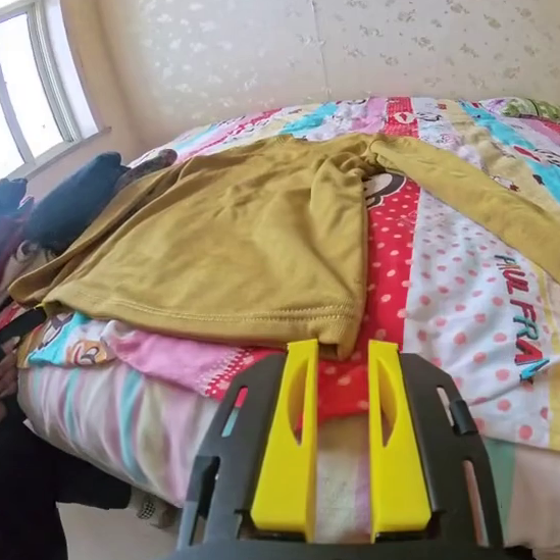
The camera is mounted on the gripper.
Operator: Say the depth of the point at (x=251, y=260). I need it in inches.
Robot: 13.3 inches
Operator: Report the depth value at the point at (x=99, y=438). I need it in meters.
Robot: 0.234 meters
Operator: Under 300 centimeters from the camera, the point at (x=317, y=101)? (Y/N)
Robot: Y
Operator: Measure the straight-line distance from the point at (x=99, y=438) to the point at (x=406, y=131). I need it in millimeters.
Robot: 1073 millimeters
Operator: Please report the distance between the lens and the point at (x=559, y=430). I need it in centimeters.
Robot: 10.2 centimeters
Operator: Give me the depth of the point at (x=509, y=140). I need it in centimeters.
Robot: 68.3 centimeters
